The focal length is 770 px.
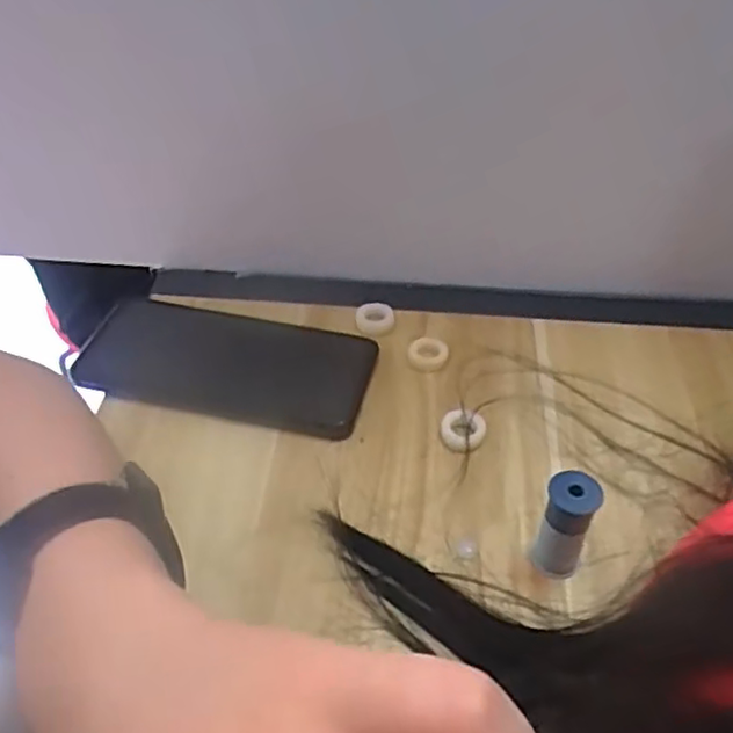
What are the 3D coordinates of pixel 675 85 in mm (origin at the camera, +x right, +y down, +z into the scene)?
(130, -118, 323)

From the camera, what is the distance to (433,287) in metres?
0.49

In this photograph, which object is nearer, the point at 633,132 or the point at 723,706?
the point at 723,706

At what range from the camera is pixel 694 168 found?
1.260 ft

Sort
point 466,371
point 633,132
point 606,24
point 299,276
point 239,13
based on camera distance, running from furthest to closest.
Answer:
point 299,276 → point 466,371 → point 633,132 → point 606,24 → point 239,13

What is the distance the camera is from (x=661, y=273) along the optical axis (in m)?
0.46

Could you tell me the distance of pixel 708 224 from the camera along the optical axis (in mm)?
424

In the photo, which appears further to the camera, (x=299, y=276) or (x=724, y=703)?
(x=299, y=276)

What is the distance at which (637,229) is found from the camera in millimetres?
424

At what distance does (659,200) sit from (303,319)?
0.21m

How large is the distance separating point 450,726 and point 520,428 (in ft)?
0.92

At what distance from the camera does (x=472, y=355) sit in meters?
0.45

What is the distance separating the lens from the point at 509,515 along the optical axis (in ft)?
1.19

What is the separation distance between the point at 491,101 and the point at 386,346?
0.608 ft

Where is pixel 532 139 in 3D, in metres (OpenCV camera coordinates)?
(0.072, -0.098, 0.332)

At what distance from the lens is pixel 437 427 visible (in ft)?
1.32

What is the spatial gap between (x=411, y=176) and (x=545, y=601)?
0.20 metres

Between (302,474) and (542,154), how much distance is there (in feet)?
0.62

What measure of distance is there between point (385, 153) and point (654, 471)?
0.21m

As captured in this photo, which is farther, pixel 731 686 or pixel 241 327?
pixel 241 327

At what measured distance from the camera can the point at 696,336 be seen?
1.549 ft

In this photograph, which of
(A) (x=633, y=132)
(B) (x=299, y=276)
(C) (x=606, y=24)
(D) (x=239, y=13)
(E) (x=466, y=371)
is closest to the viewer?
(D) (x=239, y=13)

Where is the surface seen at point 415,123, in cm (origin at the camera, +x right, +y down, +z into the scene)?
(1.9, -9.4, 29.7)
